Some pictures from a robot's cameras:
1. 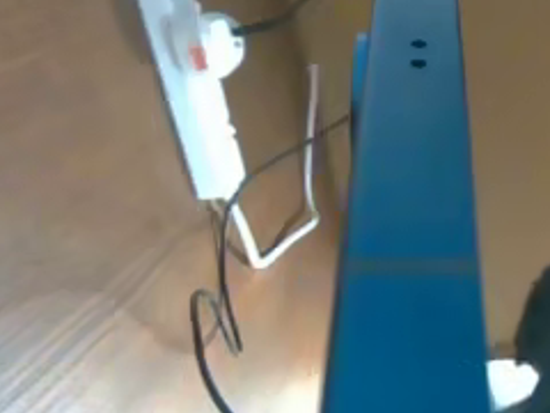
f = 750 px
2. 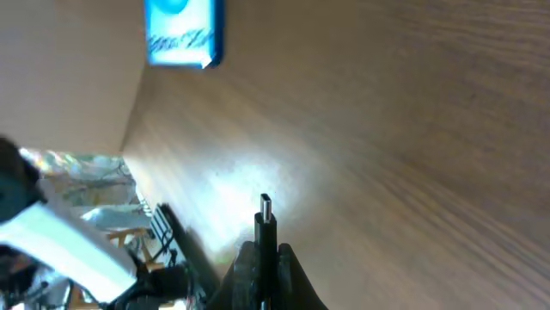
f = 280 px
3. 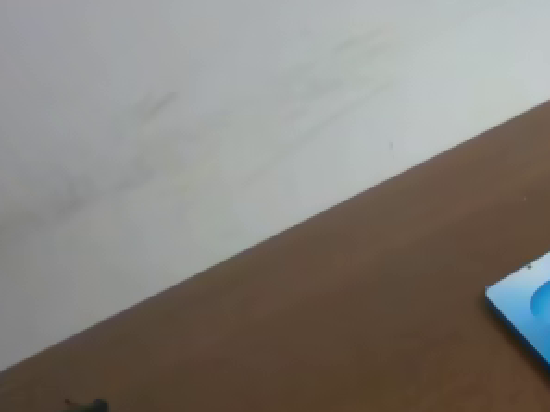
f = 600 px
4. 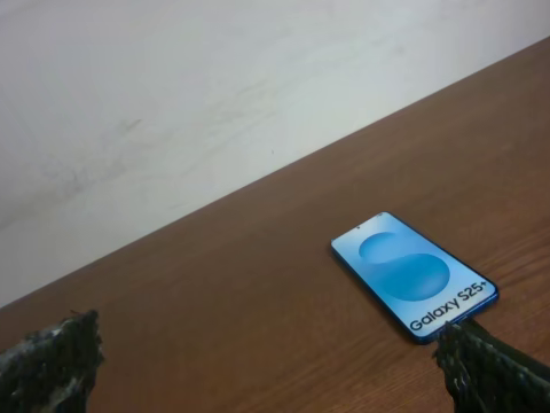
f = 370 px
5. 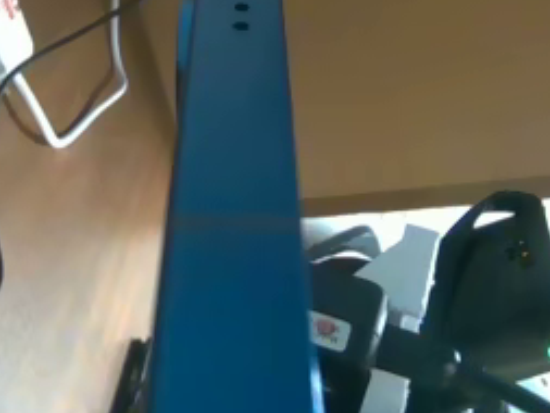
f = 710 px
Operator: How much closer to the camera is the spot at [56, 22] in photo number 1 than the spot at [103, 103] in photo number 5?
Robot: 220 mm
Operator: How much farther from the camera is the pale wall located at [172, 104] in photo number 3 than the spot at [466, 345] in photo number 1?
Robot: 524 mm
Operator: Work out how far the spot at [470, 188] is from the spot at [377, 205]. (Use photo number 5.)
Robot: about 134 mm
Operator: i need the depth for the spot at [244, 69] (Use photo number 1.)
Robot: about 792 mm
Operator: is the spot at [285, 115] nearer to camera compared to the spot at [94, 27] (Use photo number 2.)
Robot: yep
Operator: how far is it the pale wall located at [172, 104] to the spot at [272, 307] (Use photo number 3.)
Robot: about 220 mm
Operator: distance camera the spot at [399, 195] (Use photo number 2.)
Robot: about 305 mm
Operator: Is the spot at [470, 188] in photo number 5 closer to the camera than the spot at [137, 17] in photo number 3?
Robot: nope
